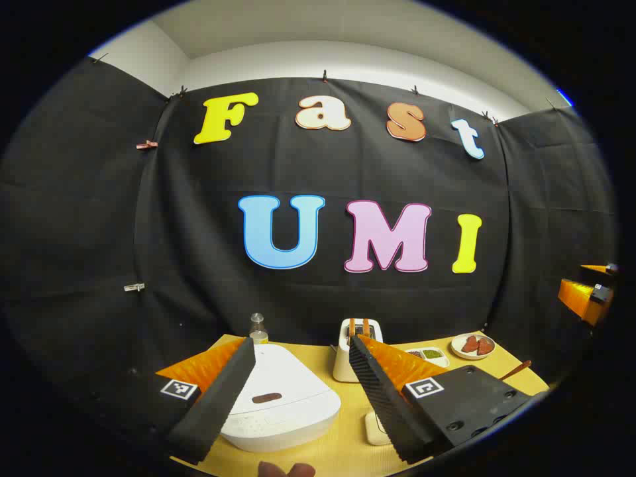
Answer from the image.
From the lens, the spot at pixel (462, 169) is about 78.8 cm away.
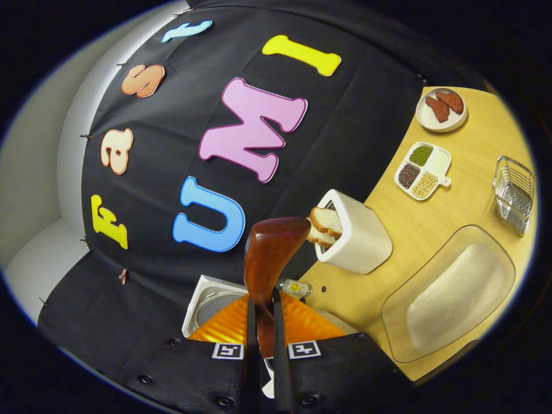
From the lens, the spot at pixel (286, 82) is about 49.7 cm away.
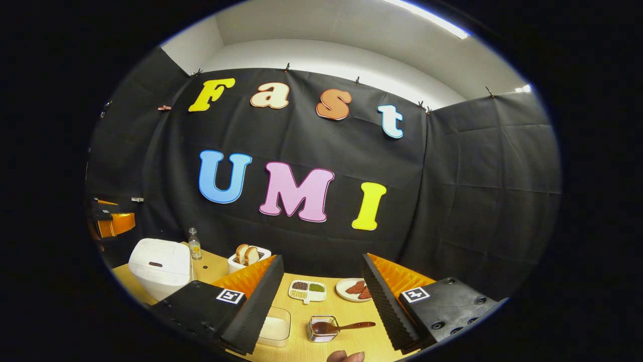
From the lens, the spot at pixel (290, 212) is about 81.3 cm away.
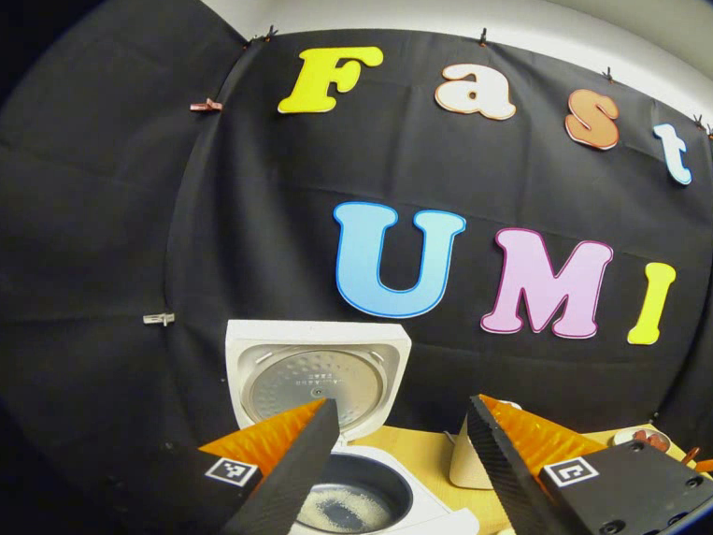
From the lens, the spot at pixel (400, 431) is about 69.5 cm away.
